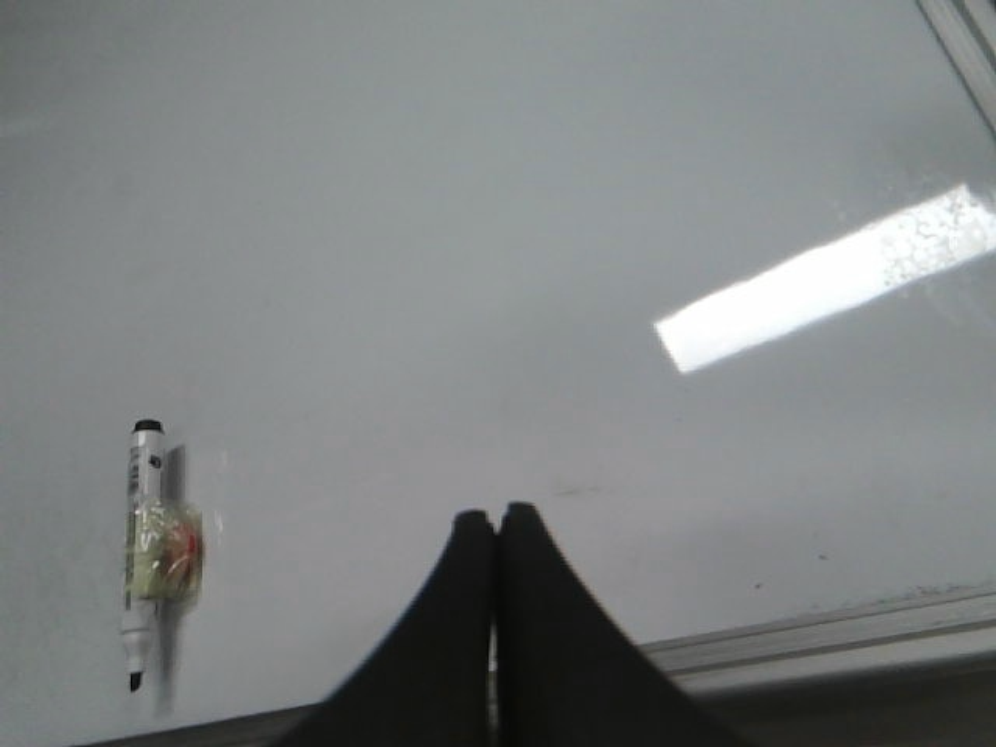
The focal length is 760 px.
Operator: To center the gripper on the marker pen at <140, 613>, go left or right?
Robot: left
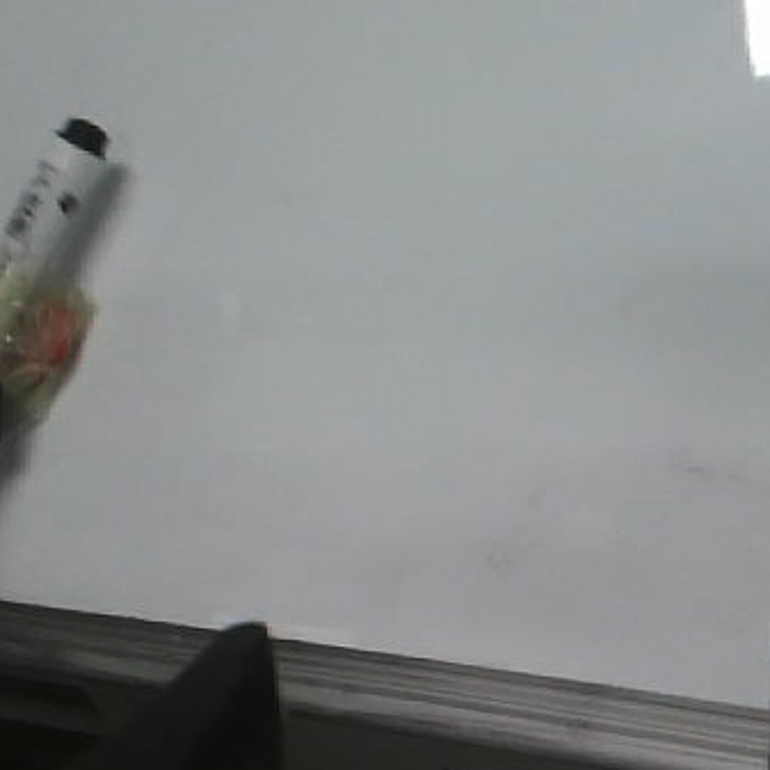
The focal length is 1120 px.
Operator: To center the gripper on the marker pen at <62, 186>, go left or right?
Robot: left
